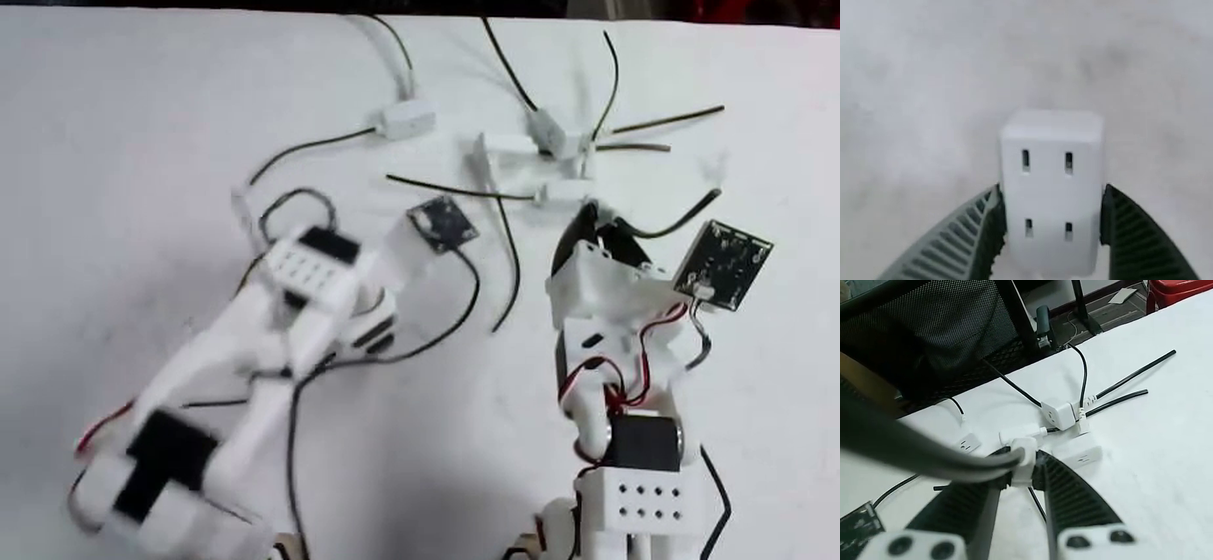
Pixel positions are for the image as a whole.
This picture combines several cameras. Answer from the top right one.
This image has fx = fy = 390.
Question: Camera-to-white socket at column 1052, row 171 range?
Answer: 107 millimeters

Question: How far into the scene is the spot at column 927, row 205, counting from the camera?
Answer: 142 millimeters

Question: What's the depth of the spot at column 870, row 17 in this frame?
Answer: 116 millimeters

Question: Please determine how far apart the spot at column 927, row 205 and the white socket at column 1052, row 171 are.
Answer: 57 millimeters

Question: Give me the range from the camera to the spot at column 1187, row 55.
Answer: 114 millimeters

